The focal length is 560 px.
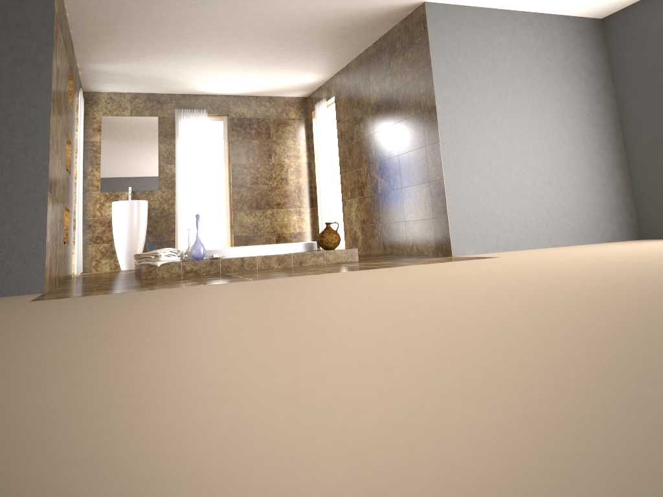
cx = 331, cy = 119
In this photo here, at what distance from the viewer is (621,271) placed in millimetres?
2652

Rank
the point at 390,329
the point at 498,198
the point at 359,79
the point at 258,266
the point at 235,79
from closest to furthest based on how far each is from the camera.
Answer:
the point at 390,329 → the point at 258,266 → the point at 498,198 → the point at 359,79 → the point at 235,79

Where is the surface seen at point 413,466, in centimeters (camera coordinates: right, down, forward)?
(9, 38, 62)

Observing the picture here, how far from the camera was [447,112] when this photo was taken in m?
5.43

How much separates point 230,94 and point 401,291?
21.5 feet

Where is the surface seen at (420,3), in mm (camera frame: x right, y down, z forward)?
(902, -1179, 5668)

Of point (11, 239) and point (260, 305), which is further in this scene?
point (11, 239)

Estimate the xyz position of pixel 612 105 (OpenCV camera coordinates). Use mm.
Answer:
(3128, -156, 6221)

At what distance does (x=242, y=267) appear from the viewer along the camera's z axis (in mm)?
5043

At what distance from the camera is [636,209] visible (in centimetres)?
599

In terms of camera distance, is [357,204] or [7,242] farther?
[357,204]

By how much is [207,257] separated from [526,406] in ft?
14.7

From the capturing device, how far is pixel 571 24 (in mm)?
6264

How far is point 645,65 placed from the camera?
5.90m

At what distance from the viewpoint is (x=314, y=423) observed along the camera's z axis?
30.8 inches

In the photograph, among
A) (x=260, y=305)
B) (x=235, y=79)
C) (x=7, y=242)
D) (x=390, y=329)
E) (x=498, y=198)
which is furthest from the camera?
(x=235, y=79)

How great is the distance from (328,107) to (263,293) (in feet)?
19.2

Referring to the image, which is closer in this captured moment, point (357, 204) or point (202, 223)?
point (357, 204)

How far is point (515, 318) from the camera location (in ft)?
5.03

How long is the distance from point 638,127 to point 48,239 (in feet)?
18.8

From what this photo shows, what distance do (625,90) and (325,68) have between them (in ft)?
11.9

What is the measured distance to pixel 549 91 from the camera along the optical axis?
234 inches

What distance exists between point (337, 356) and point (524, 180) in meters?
4.78
